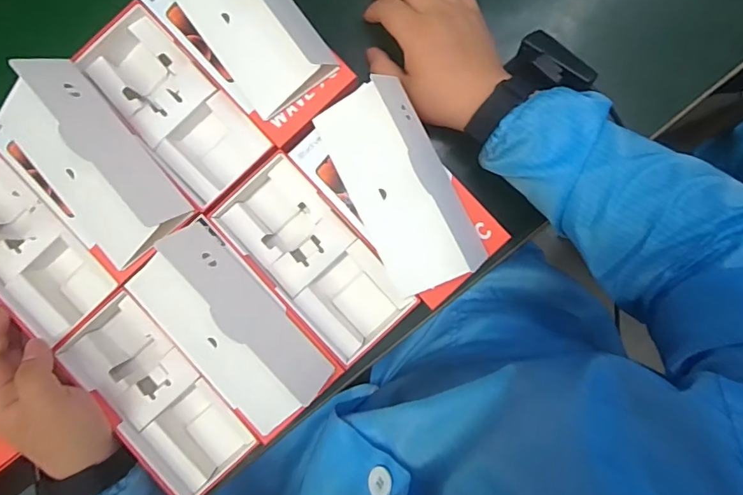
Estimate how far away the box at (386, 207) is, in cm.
40.8
